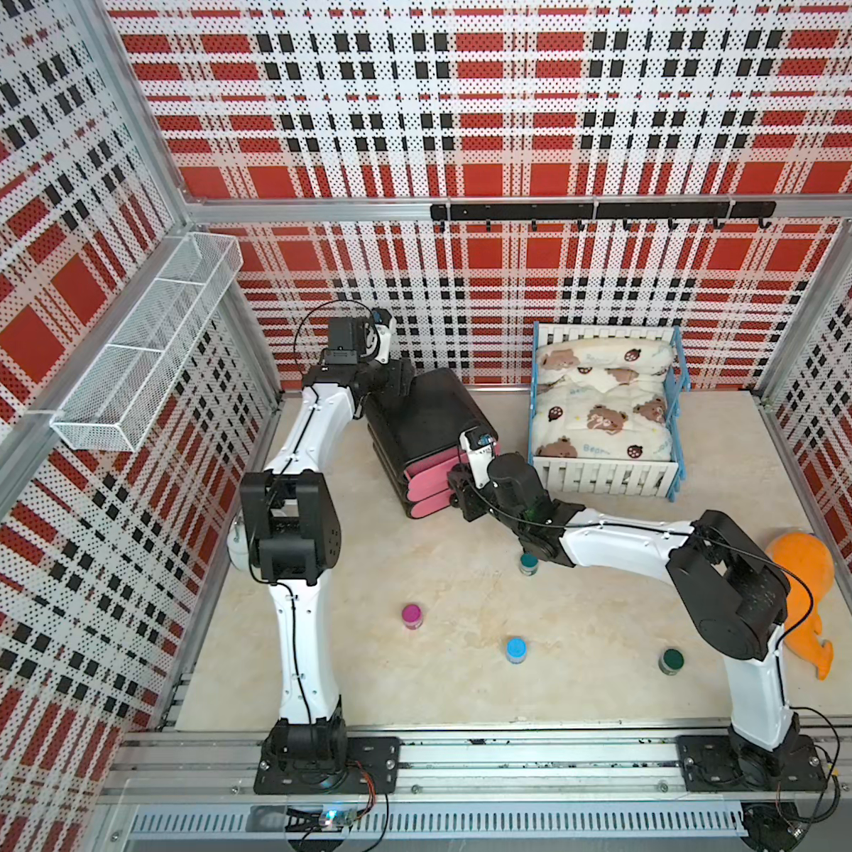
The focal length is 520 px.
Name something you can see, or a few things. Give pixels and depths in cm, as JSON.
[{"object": "blue white doll bed", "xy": [608, 402], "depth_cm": 108.5}, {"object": "dark green paint can", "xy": [672, 662], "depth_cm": 81.8}, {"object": "aluminium mounting rail", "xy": [208, 765], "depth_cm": 76.9}, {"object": "white wire mesh shelf", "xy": [116, 402], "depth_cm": 70.8}, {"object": "bear print blanket", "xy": [597, 397], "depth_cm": 110.3}]
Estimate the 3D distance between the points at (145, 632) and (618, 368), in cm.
97.4
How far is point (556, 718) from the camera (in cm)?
79.7
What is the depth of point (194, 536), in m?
0.97
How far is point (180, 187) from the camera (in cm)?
87.8
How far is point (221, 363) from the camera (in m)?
1.06
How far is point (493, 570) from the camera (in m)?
0.95
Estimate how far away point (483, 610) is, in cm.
90.3
